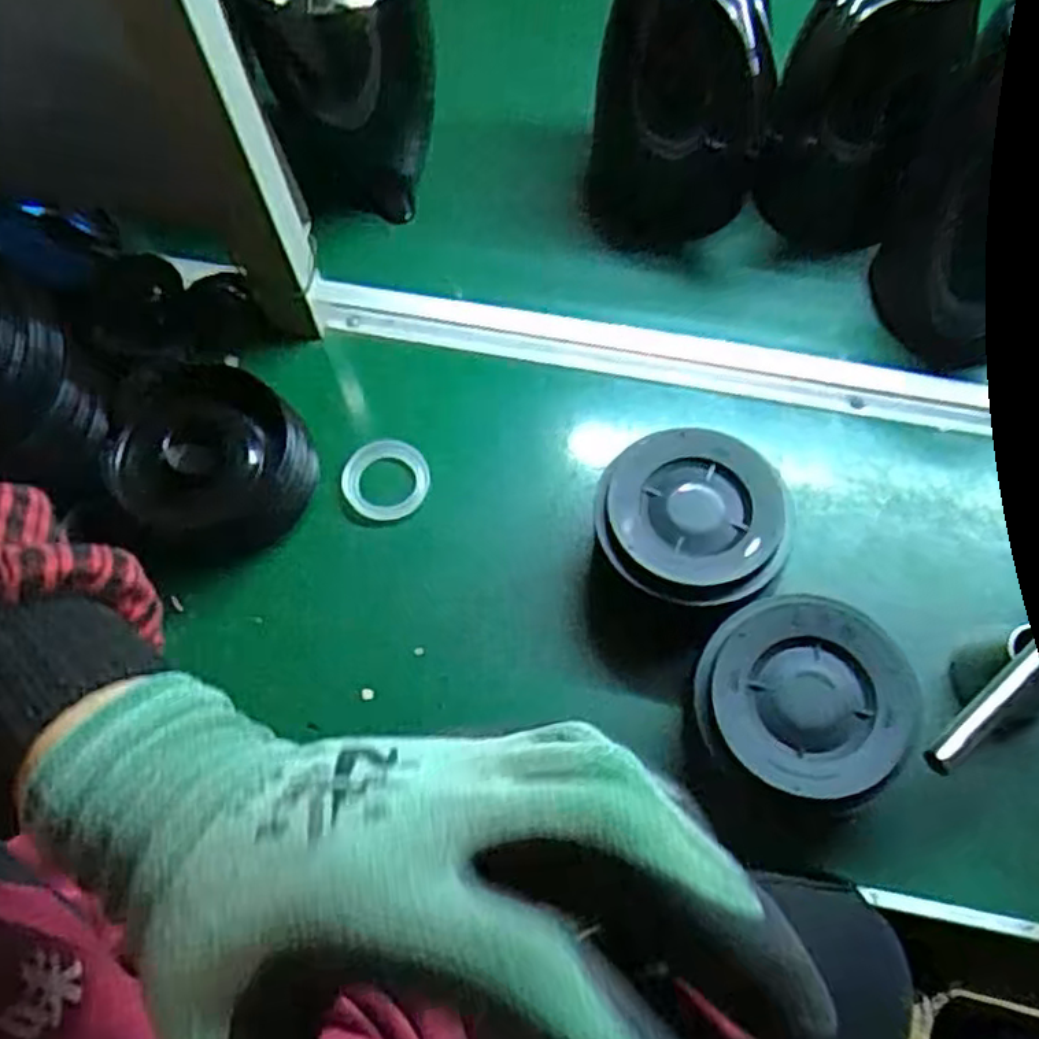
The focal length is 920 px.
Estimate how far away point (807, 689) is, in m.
0.49
